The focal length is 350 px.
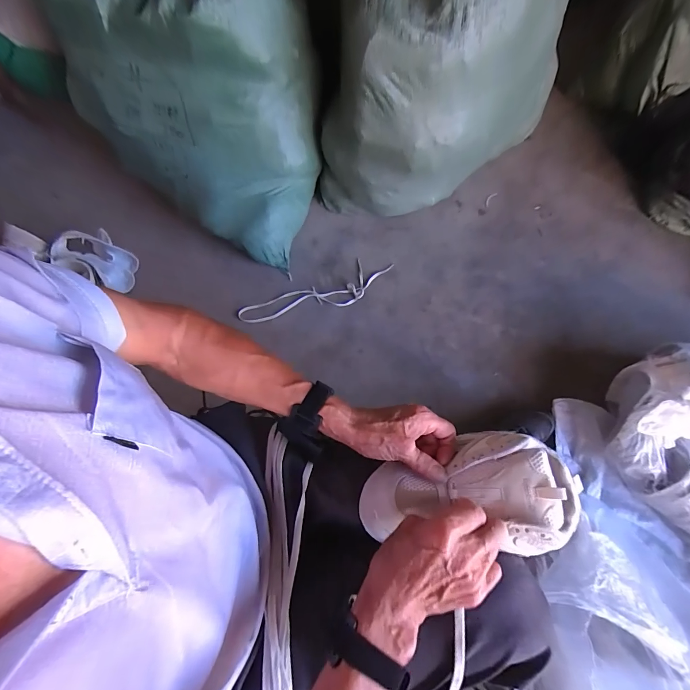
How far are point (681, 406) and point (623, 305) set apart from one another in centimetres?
34.8

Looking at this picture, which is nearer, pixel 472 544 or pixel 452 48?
pixel 472 544

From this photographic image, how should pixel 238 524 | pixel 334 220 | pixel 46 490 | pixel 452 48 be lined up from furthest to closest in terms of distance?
pixel 334 220 → pixel 452 48 → pixel 238 524 → pixel 46 490

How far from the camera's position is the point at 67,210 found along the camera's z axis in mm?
1410

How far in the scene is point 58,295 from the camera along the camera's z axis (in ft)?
0.80

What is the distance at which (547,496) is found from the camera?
1.107ft

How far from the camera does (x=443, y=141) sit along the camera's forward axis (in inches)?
31.31

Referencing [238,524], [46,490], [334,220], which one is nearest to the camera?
[46,490]

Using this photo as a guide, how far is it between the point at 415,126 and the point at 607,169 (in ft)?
2.57

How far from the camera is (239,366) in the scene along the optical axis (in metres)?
0.37

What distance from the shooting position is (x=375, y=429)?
0.37 metres

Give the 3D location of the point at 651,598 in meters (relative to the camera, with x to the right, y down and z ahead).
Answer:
(0.560, 0.463, 0.634)

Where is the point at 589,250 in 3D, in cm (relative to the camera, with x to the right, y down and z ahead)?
(72.1, -27.9, 102.2)

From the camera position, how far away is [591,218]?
41.76 inches

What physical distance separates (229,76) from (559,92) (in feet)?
3.59

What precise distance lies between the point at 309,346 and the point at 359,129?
1.855 ft

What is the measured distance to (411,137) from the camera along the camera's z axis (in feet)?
2.60

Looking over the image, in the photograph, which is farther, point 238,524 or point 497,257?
point 497,257

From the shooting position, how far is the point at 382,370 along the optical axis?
0.97 m

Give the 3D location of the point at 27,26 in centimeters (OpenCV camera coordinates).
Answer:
(-97.9, -98.1, 106.9)

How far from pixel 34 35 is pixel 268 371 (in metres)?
1.51

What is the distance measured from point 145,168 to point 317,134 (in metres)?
0.53

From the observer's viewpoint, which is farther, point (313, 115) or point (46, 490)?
point (313, 115)
